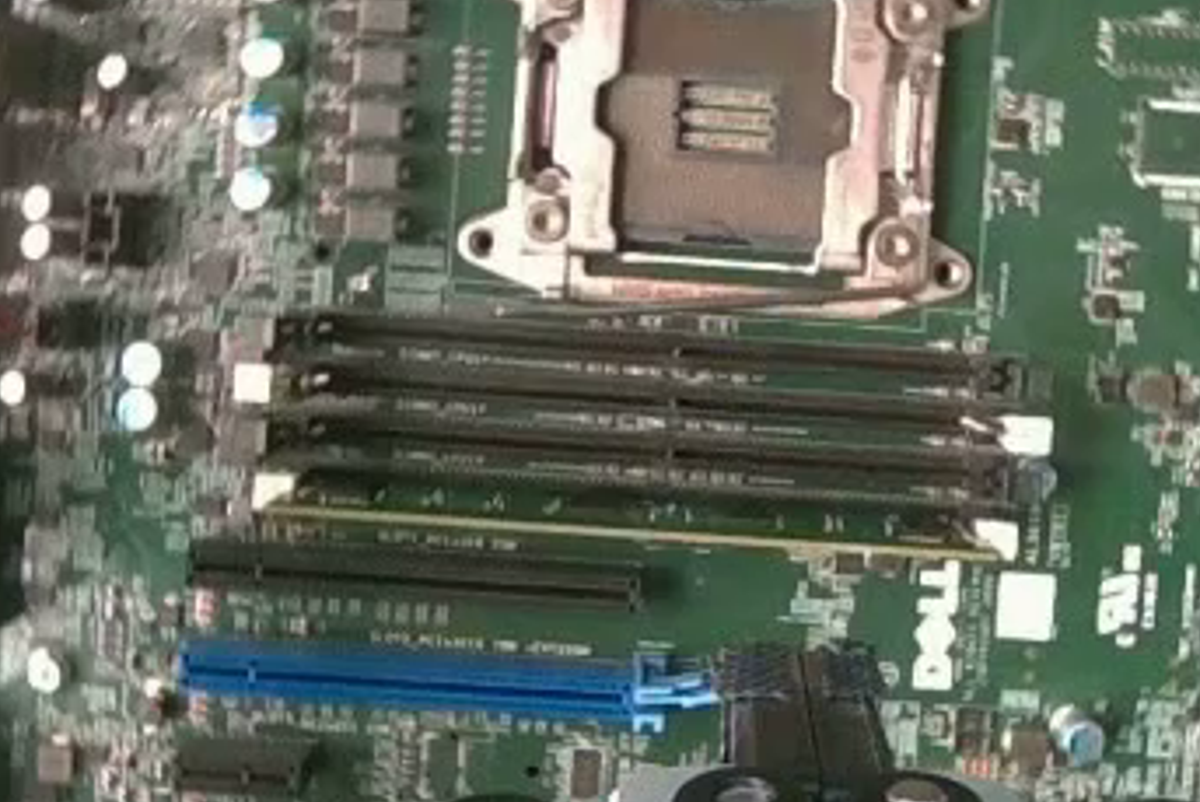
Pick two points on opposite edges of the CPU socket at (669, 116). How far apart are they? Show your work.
True span ≈ 8.4 cm
Endpoints: (516, 107), (935, 132)
Span in pixels = √((935 - 516)² + (132 - 107)²) = 420 px
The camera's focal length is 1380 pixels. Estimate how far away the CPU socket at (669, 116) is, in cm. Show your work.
Depth = focal length × true span / span in pixels = 1380 × 8.4 / 420 = 27.6 cm
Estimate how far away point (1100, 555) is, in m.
0.284
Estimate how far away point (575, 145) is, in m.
0.275
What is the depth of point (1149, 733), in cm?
28.4
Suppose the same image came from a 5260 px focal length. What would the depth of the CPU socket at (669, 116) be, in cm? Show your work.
Depth = focal length × true span / span in pixels = 5260 × 8.4 / 420 = 105.2 cm
